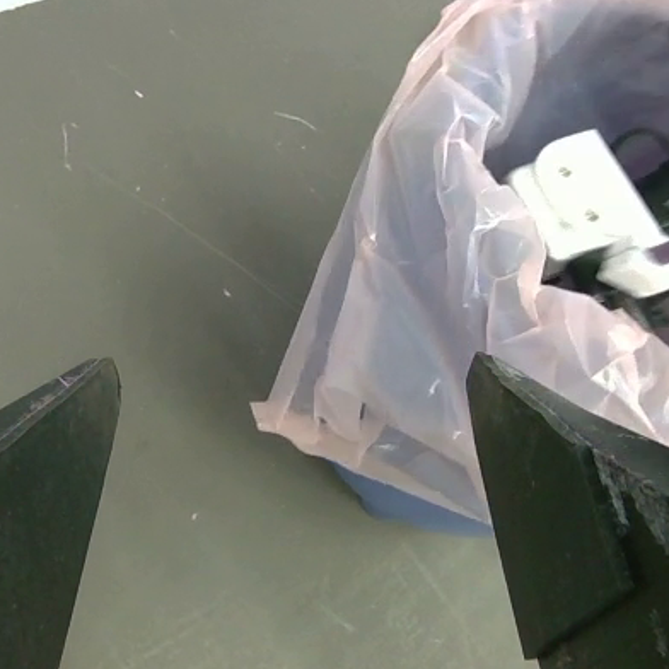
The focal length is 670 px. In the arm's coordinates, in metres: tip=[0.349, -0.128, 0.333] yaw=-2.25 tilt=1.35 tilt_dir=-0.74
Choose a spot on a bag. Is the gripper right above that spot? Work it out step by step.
Bag: at (430, 273)
Where the gripper would land: (165, 535)
Gap right in the image ≈ 0.067 m
Gap up in the image ≈ 0.063 m
Image right, in the arm's axes = (cos(yaw), sin(yaw)) = (cos(-2.25), sin(-2.25)) = (-0.628, -0.778)
Image up, in the arm's axes = (-sin(yaw), cos(yaw)) = (0.778, -0.628)
Move = gap right × image right + gap up × image up = 0.067 × (-0.628, -0.778) + 0.063 × (0.778, -0.628) = (0.007, -0.092) m
Target = tip + move = (0.349, -0.128) + (0.007, -0.092) = (0.356, -0.220) m
Distance to move = √(0.007² + (-0.092)²) = 0.092 m
Lined up (within 0.02 m)? 0.092 ≥ 0.02, so no
